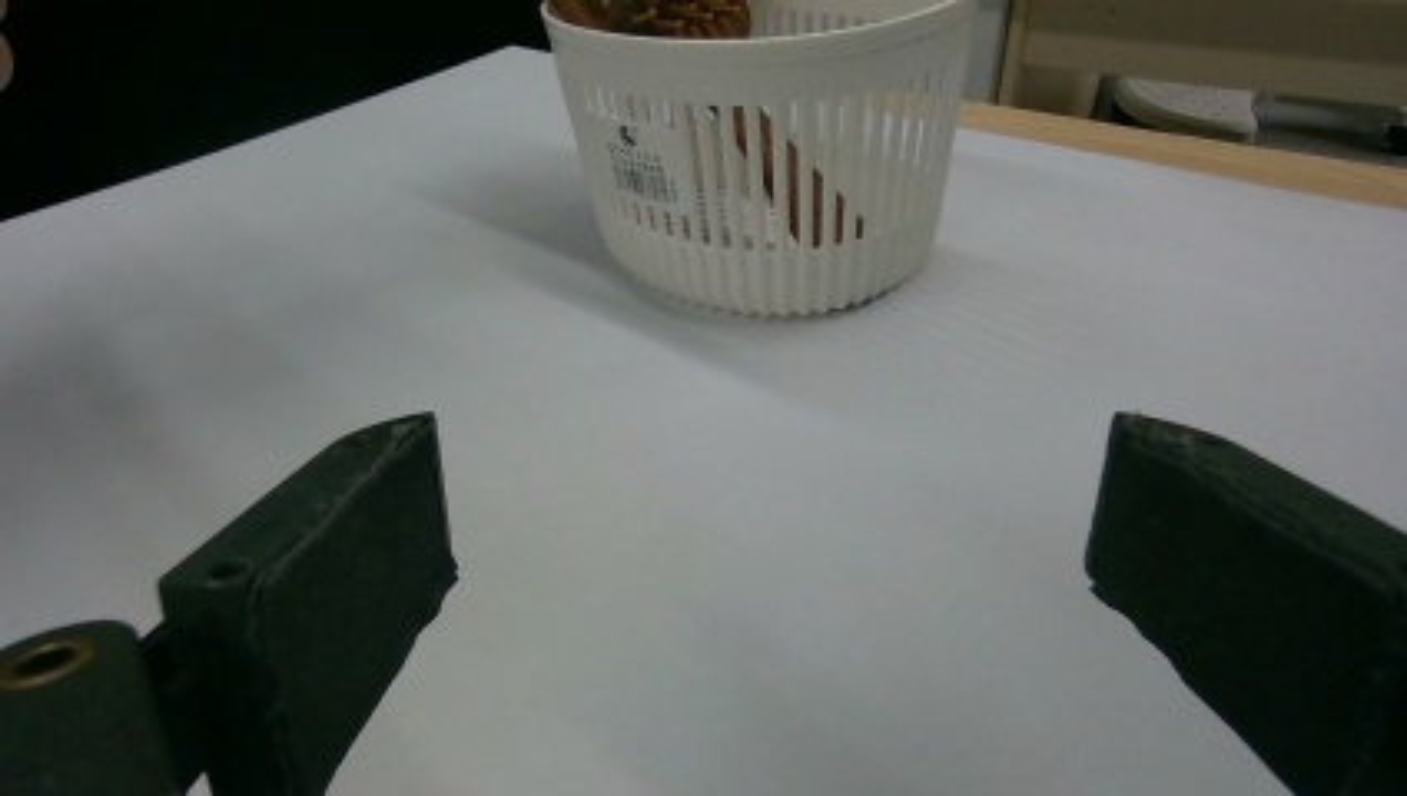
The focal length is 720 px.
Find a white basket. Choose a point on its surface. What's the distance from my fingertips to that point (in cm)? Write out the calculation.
Where the fingertips would meet: pixel (759, 439), depth ~ 11.2 cm
White basket: pixel (758, 240), depth ~ 25.0 cm
Forward = object depth - fingertip depth = 25.0 - 11.2 = 13.8 cm
Right of the fingertips ~ 1.1 cm
Down from the fingertips ~ -6.1 cm
Distance = sqrt(forward**2 + right**2 + down**2) = sqrt(13.8**2 + 1.1**2 + (-6.1)**2) = 15.1 cm
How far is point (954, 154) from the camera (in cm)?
37.4
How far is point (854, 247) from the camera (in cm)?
25.5
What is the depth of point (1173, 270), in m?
0.277
